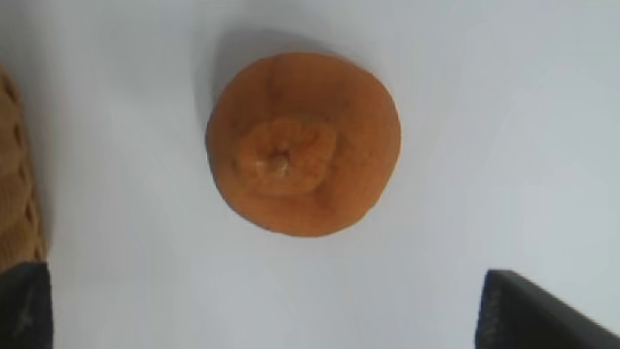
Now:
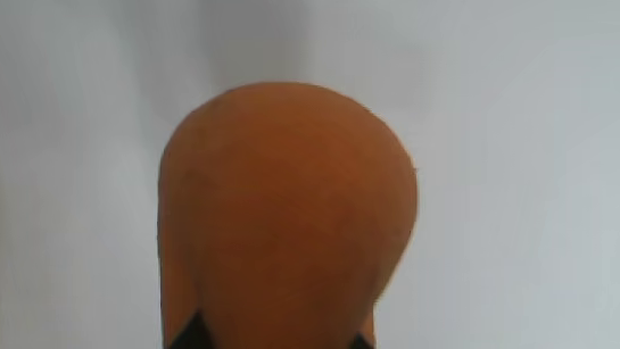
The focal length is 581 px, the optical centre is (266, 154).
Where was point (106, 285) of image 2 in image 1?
[162, 206]
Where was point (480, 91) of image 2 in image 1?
[426, 58]
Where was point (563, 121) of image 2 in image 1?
[480, 77]
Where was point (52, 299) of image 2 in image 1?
[121, 218]
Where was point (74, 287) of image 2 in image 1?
[138, 207]
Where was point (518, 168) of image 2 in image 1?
[452, 111]
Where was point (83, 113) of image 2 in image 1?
[155, 76]
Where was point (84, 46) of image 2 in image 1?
[160, 28]
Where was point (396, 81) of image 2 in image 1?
[371, 51]
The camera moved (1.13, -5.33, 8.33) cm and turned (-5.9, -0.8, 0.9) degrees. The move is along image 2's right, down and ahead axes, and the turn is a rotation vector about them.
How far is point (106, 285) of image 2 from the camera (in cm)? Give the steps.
Match in image 1: (162, 206)
Lens distortion: small
Corrected for the turn = (162, 206) rotated by (5.9, 0.8, -0.9) degrees = (171, 148)
Disparity in y = 148 - 285 = -137 px
Pixels from centre = 148 - 154 = -6 px
Depth = (focal length · move down - pixels from centre · move ahead) / disparity = (581 · (-5.33) - (-6) · 8.33) / (-137) = (-3096.73 - (-49.98)) / (-137) = -3046.75 / (-137) = 22.2 cm
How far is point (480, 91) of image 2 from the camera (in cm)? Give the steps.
Match in image 1: (426, 58)
Lens distortion: small
Corrected for the turn = (426, 58) rotated by (5.9, 0.8, -0.9) degrees = (437, -8)
Disparity in y = -8 - 91 = -99 px
Pixels from centre = -8 - 154 = -162 px
Depth = (focal length · move down - pixels from centre · move ahead) / disparity = (581 · (-5.33) - (-162) · 8.33) / (-99) = (-3096.73 - (-1349.46)) / (-99) = -1747.27 / (-99) = 17.6 cm
